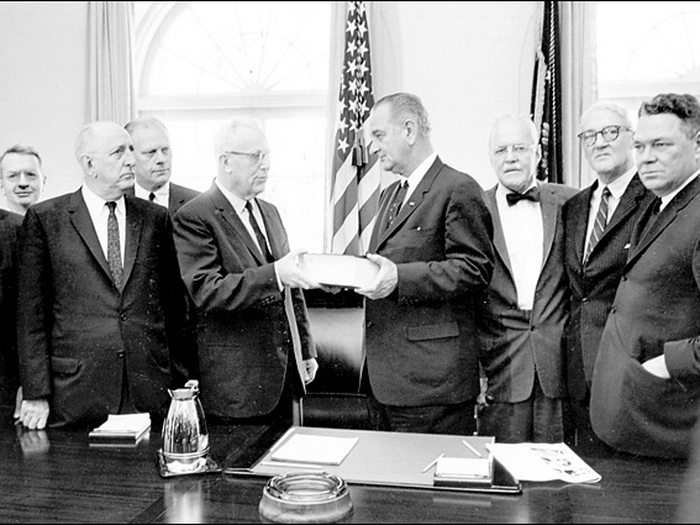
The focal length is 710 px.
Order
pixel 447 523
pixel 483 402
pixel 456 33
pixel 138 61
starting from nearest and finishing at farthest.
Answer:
pixel 447 523 → pixel 483 402 → pixel 138 61 → pixel 456 33

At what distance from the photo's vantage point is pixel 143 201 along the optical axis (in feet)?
9.05

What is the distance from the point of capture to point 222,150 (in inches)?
104

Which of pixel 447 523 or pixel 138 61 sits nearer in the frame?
pixel 447 523

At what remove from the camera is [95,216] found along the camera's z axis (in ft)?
8.69

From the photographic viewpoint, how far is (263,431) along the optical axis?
2.23 m

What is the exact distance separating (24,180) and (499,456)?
69.1 inches

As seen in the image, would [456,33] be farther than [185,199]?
Yes

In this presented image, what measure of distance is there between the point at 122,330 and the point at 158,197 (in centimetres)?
79

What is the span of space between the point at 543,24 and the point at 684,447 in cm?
320

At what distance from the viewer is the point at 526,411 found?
294cm

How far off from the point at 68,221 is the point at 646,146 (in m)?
1.97

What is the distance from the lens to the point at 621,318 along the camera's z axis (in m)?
1.89

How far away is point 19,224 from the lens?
238 cm

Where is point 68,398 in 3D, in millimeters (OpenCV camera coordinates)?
(-998, 481, 2500)

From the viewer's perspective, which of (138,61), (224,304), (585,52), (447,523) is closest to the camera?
(447,523)

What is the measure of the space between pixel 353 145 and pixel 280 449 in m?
1.42

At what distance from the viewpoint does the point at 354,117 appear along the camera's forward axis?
3163 millimetres

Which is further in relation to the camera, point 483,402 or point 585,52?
point 585,52

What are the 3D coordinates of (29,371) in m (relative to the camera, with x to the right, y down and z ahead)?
(-1.11, 0.37, 2.43)

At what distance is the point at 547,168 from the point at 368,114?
156 centimetres

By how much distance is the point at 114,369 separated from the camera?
2572mm

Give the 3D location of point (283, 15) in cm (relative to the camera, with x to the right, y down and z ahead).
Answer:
(-52, -194, 557)
